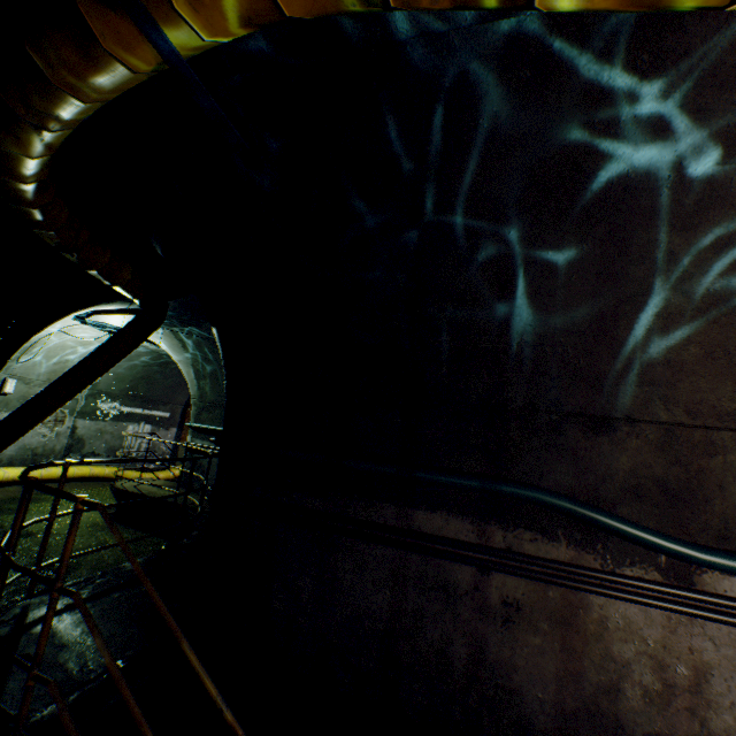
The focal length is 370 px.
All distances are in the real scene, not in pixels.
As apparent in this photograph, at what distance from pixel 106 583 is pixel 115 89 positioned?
4.44m

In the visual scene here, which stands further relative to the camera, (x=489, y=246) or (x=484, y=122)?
(x=489, y=246)

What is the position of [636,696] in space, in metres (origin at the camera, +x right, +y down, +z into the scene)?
(1.76, 2.16, 2.42)

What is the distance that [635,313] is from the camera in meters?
2.54

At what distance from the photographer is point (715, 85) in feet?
5.85

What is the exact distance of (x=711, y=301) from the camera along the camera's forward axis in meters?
2.38

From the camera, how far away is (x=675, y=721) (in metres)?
2.34

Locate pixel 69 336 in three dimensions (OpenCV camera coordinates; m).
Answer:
(-8.12, -0.86, 10.02)

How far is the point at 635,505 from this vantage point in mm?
2617

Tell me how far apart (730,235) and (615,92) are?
1122mm

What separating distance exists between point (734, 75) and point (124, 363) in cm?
1443

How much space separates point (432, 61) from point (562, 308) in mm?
1754

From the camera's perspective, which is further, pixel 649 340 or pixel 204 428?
pixel 204 428

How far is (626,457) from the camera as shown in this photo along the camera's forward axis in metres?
2.67

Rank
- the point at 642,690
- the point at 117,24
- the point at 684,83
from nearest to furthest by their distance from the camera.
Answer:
the point at 117,24 → the point at 684,83 → the point at 642,690

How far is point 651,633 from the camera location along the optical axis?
2.46 m

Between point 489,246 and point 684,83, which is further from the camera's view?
point 489,246

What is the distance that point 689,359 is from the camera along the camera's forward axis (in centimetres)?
252

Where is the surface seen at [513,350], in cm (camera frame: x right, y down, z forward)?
(113, -14, 286)

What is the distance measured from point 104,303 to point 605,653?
791 centimetres

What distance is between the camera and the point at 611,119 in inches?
77.9

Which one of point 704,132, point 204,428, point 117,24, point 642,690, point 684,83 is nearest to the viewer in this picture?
point 117,24

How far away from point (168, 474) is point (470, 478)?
14.2 meters
